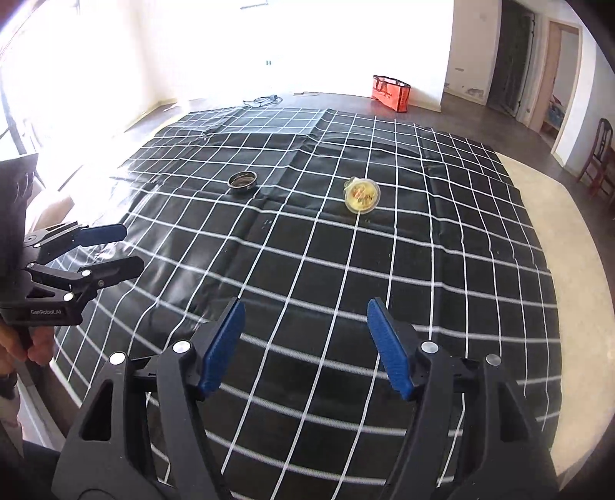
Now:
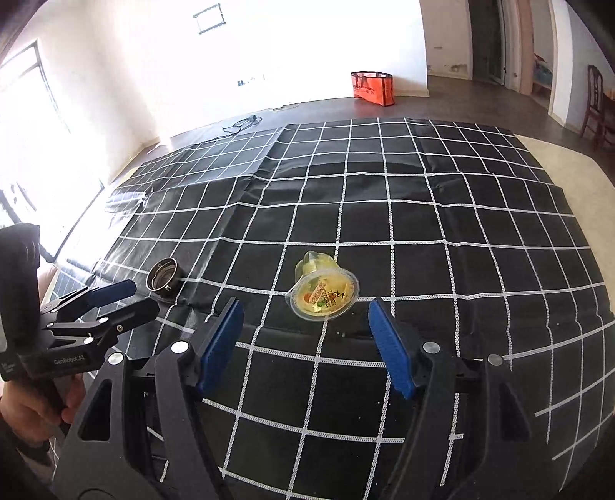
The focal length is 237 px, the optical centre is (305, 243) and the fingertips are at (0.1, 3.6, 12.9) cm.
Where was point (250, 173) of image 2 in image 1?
[305, 134]
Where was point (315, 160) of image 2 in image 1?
[350, 136]
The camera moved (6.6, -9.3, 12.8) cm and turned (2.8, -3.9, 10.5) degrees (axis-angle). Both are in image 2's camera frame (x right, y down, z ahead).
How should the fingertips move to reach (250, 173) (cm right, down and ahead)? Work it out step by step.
Match in image 1: (305, 134)
Lens distortion: small
Without the rotation = (305, 134) rotated by (-2.8, 3.9, -10.5) degrees = (302, 148)
Disparity in x = 302 - 250 = 52 px
Pixels from centre = 302 - 305 = -3 px
Depth = (focal length · move right - pixels from centre · move ahead) / disparity = (237 · 6.6 - (-3) · 12.8) / 52 = (1564.2 - (-38.4)) / 52 = 1602.6 / 52 = 30.8 cm
Right of the camera ≈ -7.5 cm
Down from the camera ≈ -9.5 cm
Offset = (right, down, depth) - fingertips = (-7.5, -9.5, 30.8) - (0.1, 3.6, 12.9) = (-7.6, -13.1, 17.9) cm
Between the fingers? no
